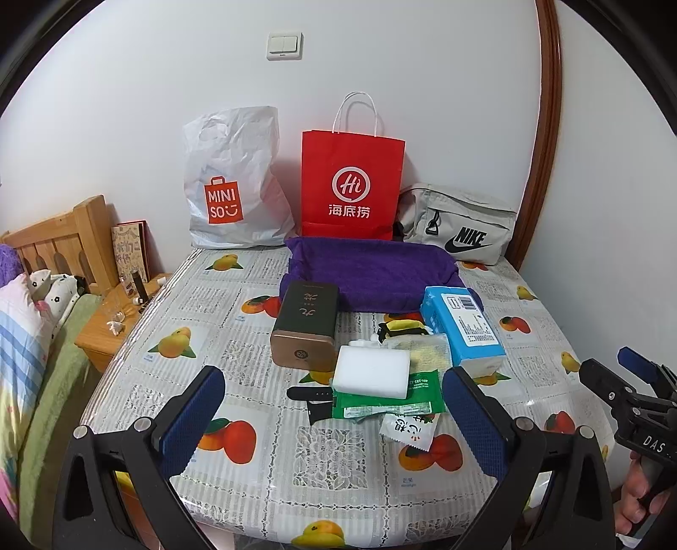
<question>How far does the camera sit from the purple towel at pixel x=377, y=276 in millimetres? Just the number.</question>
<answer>534</answer>
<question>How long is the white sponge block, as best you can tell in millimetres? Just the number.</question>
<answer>79</answer>
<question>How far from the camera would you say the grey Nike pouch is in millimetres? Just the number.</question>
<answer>580</answer>
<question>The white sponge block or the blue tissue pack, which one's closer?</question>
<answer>white sponge block</answer>
